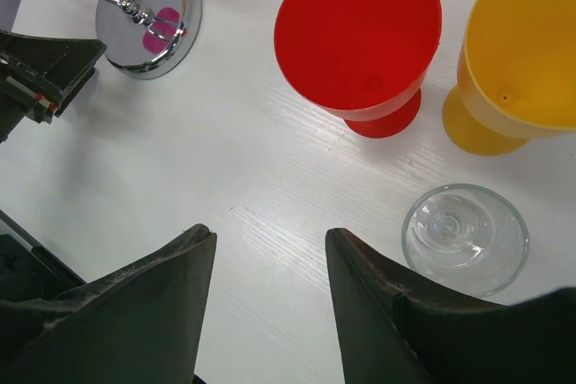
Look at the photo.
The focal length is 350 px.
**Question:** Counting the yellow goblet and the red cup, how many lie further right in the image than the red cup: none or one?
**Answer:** one

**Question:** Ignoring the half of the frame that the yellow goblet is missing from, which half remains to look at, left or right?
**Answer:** right

